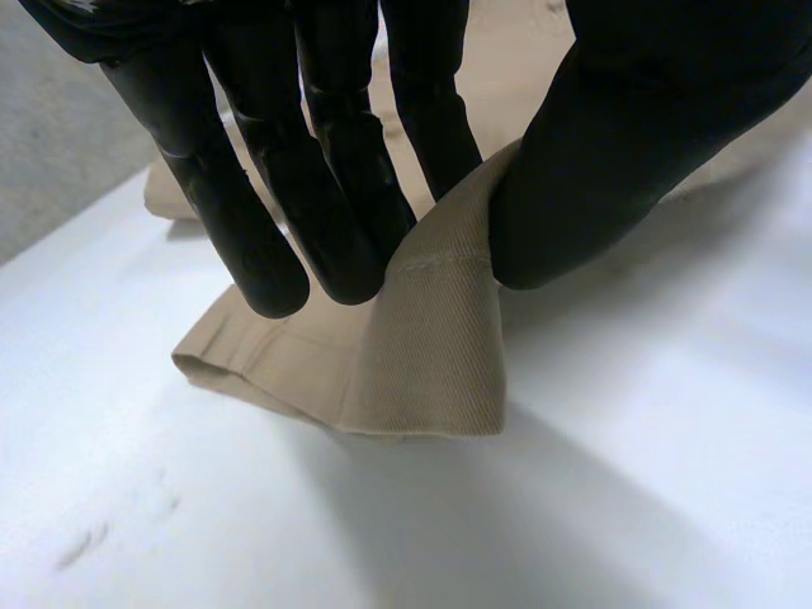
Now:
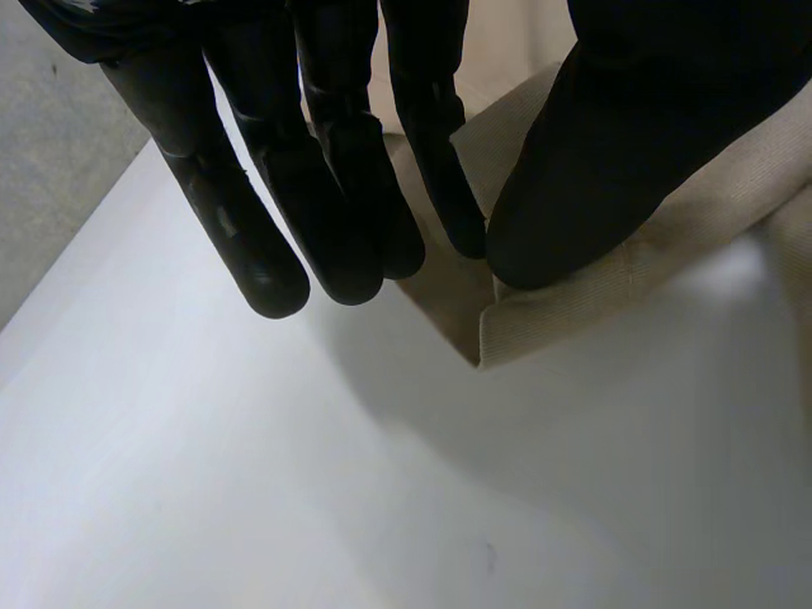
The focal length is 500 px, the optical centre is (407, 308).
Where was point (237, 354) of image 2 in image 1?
[93, 370]
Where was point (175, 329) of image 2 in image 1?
[61, 348]
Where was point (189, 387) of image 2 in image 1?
[55, 386]
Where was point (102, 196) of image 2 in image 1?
[44, 234]
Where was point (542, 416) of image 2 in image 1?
[212, 417]
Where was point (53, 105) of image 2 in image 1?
[26, 161]
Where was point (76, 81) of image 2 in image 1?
[50, 148]
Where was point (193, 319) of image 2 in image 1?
[75, 343]
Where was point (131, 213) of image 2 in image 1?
[61, 256]
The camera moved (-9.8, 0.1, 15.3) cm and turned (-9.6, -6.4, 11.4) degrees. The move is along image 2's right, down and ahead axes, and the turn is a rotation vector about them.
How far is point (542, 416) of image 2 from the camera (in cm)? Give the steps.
In image 1: (212, 417)
Lens distortion: small
Corrected for the turn = (212, 417) rotated by (9.6, 6.4, -11.4) degrees = (293, 358)
Parallax in x = 293 - 542 = -249 px
Pixels from centre = 293 - 407 = -114 px
Depth = (focal length · move right - pixels from centre · move ahead) / parallax = (500 · (-9.8) - (-114) · 15.3) / (-249) = (-4900 - (-1744.2)) / (-249) = -3155.8 / (-249) = 12.7 cm
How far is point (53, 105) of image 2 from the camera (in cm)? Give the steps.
In image 1: (26, 161)
Lens distortion: small
Corrected for the turn = (26, 161) rotated by (9.6, 6.4, -11.4) degrees = (63, 154)
Parallax in y = 154 - 105 = 49 px
Pixels from centre = 154 - 308 = -154 px
Depth = (focal length · move down - pixels from centre · move ahead) / parallax = (500 · 0.1 - (-154) · 15.3) / 49 = (50 - (-2356.2)) / 49 = 2406.2 / 49 = 49.1 cm
